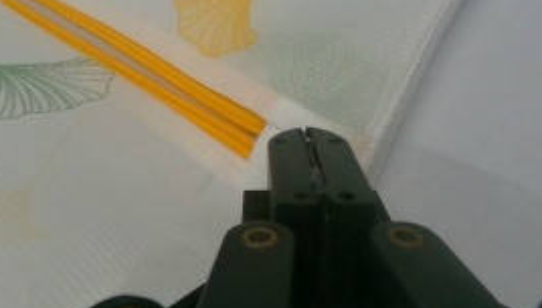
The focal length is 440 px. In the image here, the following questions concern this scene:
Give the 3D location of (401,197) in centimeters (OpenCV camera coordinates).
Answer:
(3.0, 1.0, 10.2)

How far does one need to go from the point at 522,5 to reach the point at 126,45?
126 mm

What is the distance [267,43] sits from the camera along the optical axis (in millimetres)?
125

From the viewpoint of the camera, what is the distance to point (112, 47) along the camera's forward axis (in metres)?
0.162

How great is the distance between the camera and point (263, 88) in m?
0.119

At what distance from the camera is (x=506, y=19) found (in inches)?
4.20

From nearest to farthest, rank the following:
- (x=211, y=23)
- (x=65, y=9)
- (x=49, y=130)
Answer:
(x=211, y=23), (x=49, y=130), (x=65, y=9)

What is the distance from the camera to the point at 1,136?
0.168 m

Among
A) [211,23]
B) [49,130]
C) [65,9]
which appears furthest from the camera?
[65,9]

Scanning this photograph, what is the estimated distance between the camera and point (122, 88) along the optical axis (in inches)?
5.94

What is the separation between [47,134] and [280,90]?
95 millimetres

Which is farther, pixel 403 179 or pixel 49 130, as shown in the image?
pixel 49 130

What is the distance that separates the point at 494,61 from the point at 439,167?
29 mm

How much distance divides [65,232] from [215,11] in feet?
0.273

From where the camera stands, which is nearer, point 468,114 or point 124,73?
point 468,114

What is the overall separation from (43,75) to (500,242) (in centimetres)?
16.6

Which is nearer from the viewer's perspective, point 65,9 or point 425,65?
point 425,65

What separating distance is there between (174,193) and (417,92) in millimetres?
69

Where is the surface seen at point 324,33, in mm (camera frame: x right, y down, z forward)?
(14, -32, 114)

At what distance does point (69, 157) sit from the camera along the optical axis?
0.149 meters

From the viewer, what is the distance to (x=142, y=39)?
15.6 centimetres

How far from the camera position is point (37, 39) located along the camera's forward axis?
0.180 m

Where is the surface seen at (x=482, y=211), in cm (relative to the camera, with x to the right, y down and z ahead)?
(4.6, 1.2, 9.6)
